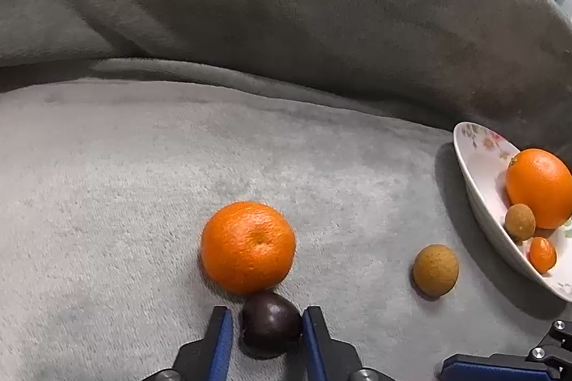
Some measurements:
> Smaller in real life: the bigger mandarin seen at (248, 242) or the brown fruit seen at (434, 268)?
The brown fruit.
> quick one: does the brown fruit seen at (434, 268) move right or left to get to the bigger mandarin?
Left.
